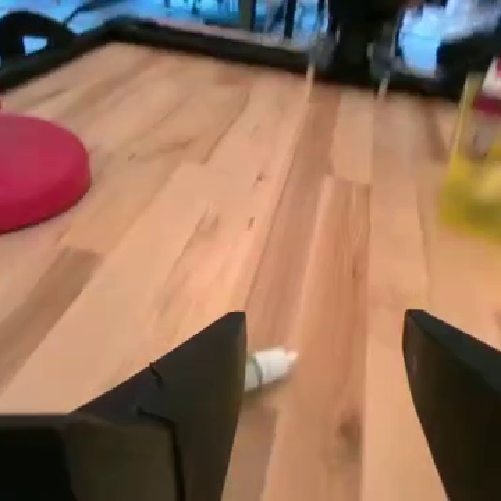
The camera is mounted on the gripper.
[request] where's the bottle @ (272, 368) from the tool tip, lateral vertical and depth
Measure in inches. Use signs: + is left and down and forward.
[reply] (0.7, 3.1, 4.0)
